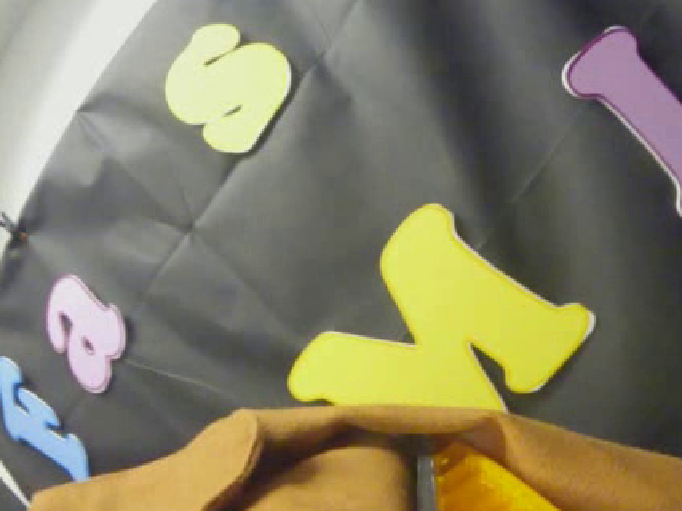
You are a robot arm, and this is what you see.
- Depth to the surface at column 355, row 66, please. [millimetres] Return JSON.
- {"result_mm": 731}
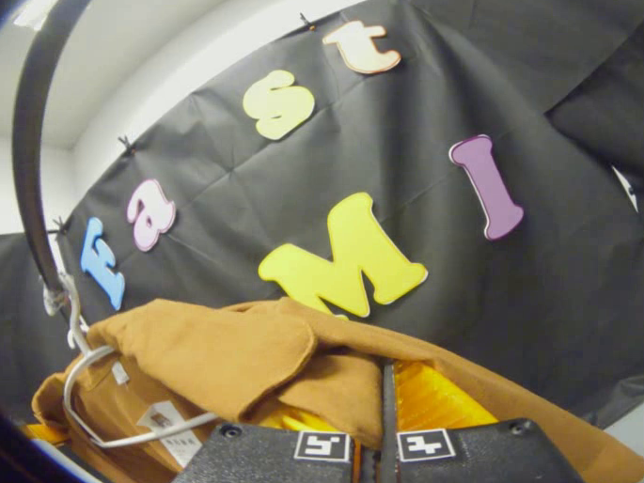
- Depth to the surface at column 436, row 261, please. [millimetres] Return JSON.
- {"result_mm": 675}
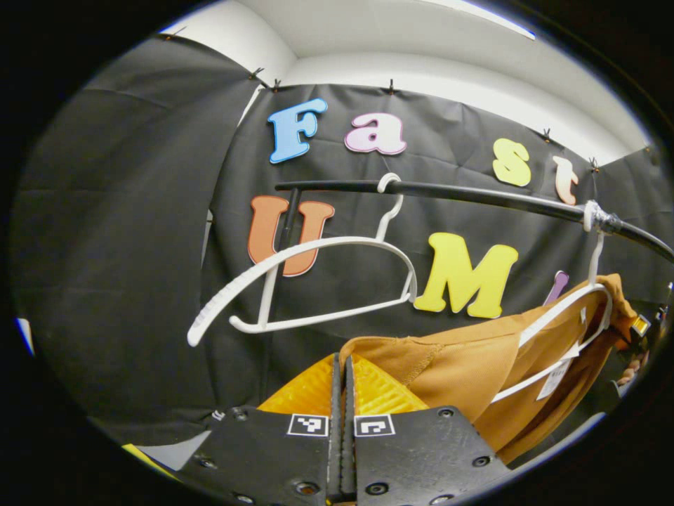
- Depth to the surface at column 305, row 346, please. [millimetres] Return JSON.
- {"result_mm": 703}
